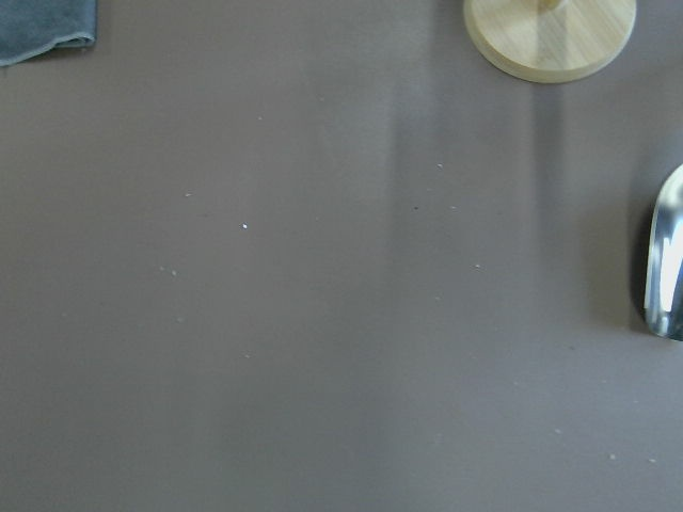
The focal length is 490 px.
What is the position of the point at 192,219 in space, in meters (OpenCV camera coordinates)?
(-0.133, -0.031, 0.436)

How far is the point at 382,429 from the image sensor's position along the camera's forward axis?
0.39m

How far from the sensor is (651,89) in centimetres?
42.7

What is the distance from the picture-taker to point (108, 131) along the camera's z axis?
46.1 centimetres

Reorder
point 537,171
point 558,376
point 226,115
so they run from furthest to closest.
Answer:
point 226,115
point 537,171
point 558,376

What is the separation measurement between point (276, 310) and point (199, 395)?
9.3 centimetres

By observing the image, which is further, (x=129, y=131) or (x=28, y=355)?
(x=129, y=131)

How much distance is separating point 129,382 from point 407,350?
23.2 cm

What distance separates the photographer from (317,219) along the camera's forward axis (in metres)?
0.43

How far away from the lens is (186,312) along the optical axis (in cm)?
41.9

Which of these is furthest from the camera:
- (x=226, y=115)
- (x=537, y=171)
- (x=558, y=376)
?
(x=226, y=115)

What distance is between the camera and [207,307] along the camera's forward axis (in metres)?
0.42

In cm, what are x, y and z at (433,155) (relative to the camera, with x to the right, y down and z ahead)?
(7.9, -8.7, 43.1)

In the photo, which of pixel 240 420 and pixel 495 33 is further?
pixel 495 33

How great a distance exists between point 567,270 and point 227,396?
0.29 meters

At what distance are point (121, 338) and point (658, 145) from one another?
0.48 metres

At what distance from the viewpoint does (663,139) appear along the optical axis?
0.42 metres

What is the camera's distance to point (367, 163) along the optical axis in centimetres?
43.4

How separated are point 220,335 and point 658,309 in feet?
1.13

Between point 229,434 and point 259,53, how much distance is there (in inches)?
13.43

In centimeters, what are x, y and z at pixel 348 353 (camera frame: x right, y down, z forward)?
(0.5, 8.1, 40.2)

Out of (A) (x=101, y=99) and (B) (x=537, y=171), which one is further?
(A) (x=101, y=99)

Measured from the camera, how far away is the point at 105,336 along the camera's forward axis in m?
0.42
